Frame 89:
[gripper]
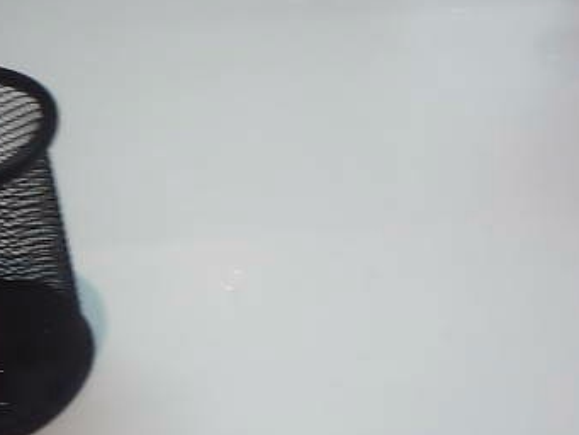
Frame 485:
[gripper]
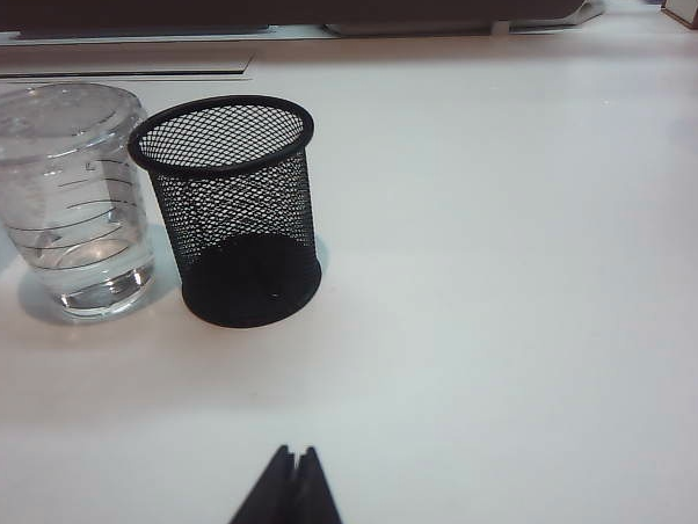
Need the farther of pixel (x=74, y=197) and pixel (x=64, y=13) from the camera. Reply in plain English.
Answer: For pixel (x=74, y=197) versus pixel (x=64, y=13), the deeper object is pixel (x=64, y=13).
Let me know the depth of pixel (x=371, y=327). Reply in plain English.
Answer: From the viewpoint of this photo, pixel (x=371, y=327) is 0.286m away.
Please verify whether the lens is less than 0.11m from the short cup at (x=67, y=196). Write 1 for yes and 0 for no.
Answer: 0
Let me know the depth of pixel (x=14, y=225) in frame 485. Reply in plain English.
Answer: From the lens, pixel (x=14, y=225) in frame 485 is about 0.253m away.
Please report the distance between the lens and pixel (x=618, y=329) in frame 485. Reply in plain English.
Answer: Along the camera's viewing axis, pixel (x=618, y=329) in frame 485 is 0.280m out.
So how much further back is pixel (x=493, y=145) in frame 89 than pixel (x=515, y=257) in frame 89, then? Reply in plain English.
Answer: The range offset of pixel (x=493, y=145) in frame 89 beyond pixel (x=515, y=257) in frame 89 is 0.078m.
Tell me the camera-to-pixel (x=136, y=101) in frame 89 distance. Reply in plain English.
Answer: Pixel (x=136, y=101) in frame 89 appears at a camera distance of 0.448m.
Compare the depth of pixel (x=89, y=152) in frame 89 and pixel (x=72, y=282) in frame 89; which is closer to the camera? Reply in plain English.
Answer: Comparing pixel (x=89, y=152) in frame 89 and pixel (x=72, y=282) in frame 89, the smaller distance from the camera belongs to pixel (x=72, y=282) in frame 89.
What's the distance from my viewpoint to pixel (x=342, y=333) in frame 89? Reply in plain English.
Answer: Measured from the camera, pixel (x=342, y=333) in frame 89 is 0.295m away.
